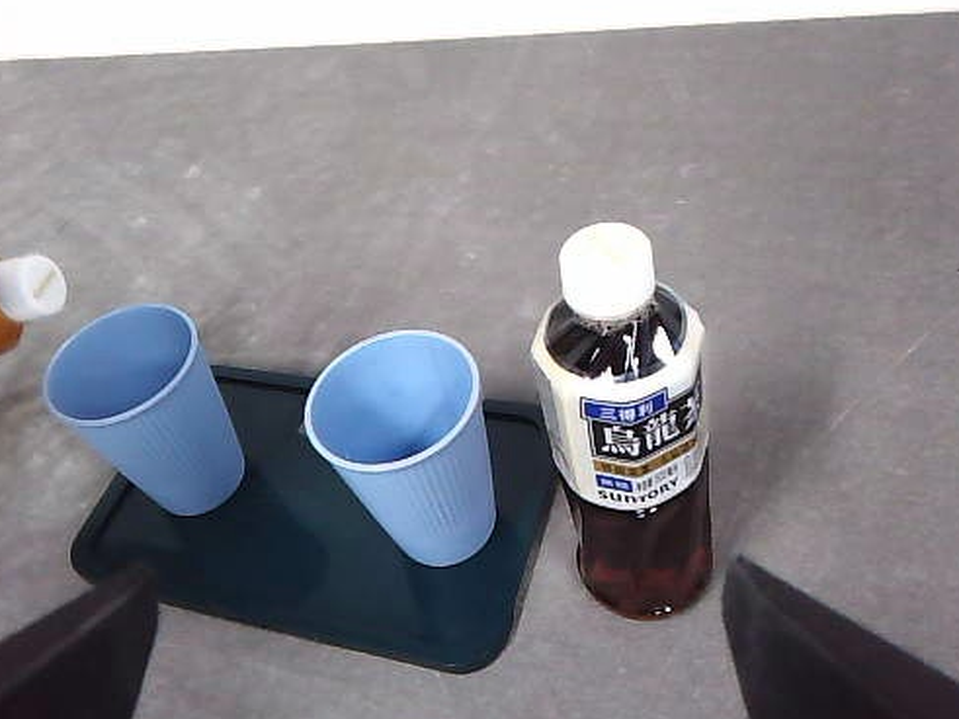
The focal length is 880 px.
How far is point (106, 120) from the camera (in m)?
0.842
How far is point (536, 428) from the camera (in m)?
0.501
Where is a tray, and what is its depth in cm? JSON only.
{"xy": [291, 557], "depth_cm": 48.0}
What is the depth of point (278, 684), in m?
0.438
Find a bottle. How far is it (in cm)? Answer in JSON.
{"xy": [616, 346], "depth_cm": 29.9}
